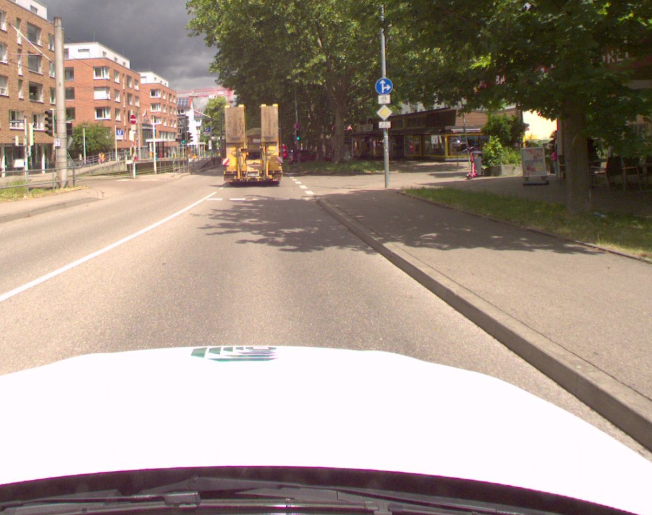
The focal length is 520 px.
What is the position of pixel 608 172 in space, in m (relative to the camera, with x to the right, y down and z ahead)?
(7.27, -2.34, 15.36)

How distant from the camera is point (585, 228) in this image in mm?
8736

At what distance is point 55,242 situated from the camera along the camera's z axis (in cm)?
850

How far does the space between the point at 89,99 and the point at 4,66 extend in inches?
1089

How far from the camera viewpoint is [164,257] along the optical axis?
299 inches

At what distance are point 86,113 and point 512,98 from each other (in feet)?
225

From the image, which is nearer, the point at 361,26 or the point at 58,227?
the point at 361,26

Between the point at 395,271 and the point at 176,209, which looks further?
the point at 176,209

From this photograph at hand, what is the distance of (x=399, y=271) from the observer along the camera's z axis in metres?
6.98

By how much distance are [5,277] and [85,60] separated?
69021mm

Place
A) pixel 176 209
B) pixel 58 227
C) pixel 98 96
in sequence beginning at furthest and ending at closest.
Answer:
pixel 98 96
pixel 176 209
pixel 58 227

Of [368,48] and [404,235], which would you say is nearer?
[404,235]

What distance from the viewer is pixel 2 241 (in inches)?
335

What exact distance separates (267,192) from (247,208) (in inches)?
218

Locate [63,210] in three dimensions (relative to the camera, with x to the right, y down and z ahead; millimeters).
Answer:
(-7106, -1128, 13208)

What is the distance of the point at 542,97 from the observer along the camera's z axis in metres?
8.51

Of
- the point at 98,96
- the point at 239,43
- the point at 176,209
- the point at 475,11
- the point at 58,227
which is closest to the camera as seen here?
the point at 475,11

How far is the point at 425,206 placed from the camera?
1281 cm

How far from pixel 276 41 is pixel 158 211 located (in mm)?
19702

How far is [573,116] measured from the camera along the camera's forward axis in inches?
376

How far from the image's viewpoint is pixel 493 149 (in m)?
23.1

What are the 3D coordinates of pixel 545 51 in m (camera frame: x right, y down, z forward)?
(3.34, -3.18, 8.47)

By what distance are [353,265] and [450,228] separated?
8.93 feet
